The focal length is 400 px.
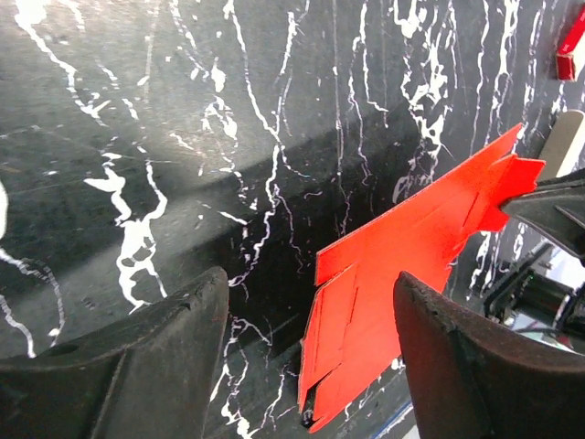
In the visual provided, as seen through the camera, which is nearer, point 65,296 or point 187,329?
point 187,329

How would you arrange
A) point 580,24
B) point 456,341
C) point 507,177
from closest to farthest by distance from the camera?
1. point 456,341
2. point 507,177
3. point 580,24

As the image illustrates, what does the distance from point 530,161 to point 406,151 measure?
0.275 ft

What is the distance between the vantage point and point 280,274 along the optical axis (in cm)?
23.4

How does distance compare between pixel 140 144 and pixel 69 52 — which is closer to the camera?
pixel 69 52

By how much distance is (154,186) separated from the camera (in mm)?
169

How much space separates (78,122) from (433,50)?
217 mm

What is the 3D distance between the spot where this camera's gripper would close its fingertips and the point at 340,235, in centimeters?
11.3

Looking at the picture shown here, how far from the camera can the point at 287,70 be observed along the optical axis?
191mm

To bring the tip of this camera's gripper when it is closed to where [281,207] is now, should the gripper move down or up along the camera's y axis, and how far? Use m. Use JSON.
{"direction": "up", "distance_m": 0.026}

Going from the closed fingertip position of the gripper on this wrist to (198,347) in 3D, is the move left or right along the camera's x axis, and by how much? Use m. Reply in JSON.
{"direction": "left", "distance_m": 0.031}

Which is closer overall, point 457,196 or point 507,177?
point 457,196

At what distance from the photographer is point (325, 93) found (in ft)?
0.691

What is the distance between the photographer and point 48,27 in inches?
5.12

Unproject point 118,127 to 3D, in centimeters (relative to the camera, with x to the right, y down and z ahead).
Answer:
(-6.5, -3.5, 15.3)

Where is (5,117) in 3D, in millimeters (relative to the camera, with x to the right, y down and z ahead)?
(-92, -33, 131)

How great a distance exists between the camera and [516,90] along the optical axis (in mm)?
351

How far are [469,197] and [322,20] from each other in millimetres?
141

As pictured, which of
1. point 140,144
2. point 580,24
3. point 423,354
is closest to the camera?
point 423,354

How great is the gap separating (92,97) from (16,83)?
0.022 metres

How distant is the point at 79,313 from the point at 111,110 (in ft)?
0.274

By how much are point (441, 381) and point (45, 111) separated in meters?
0.146

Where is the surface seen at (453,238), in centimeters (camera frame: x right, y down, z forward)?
(11.6, 1.4, 27.8)

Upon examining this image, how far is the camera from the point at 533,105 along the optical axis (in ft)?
1.267

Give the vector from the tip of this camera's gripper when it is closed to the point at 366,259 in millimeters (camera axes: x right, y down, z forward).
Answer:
(30, 0, 42)

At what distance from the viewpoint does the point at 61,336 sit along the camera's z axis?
0.165m

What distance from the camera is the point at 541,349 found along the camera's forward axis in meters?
0.067
